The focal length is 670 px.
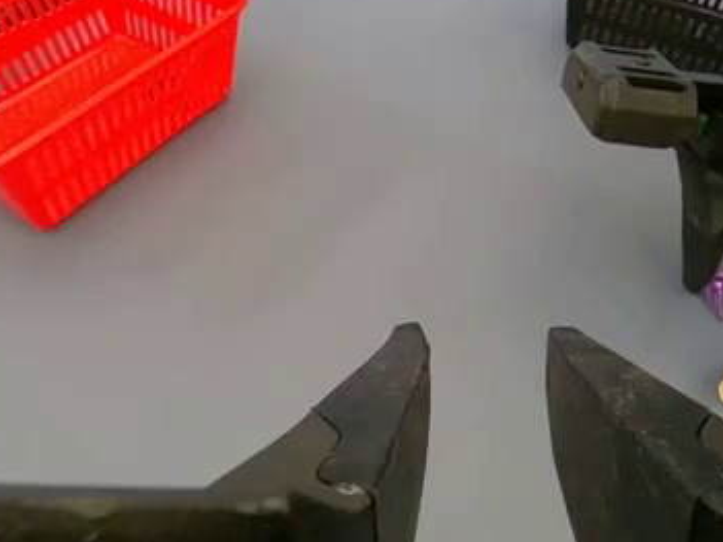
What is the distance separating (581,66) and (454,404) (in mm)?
136

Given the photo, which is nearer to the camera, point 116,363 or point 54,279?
point 116,363

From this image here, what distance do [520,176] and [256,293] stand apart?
14.5cm

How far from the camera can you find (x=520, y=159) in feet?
1.118

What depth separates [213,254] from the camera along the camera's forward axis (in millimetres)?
304

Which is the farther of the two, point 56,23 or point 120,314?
point 56,23

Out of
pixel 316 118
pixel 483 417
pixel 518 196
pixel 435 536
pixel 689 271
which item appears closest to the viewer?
pixel 435 536

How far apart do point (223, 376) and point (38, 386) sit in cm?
7.0

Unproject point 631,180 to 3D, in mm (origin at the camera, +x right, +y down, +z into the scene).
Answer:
(139, -47, 333)

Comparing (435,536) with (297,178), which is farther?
(297,178)

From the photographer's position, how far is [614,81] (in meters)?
0.217

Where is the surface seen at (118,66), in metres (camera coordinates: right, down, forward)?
(-0.135, -0.114, 0.377)

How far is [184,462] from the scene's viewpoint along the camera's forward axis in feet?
0.809

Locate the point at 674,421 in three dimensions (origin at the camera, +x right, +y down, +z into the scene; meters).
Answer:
(0.034, 0.016, 0.071)

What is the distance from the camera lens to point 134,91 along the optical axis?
0.977 ft

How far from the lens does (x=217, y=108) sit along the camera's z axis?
14.25 inches

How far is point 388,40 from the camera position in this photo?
1.315ft

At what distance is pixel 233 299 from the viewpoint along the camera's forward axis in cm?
28.9

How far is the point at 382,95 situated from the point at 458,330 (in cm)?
15.5

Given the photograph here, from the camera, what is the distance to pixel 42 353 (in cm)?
27.4

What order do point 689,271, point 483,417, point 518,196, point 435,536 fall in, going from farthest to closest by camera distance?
point 518,196, point 689,271, point 483,417, point 435,536

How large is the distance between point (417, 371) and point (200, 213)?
248mm

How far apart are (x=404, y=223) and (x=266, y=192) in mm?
69
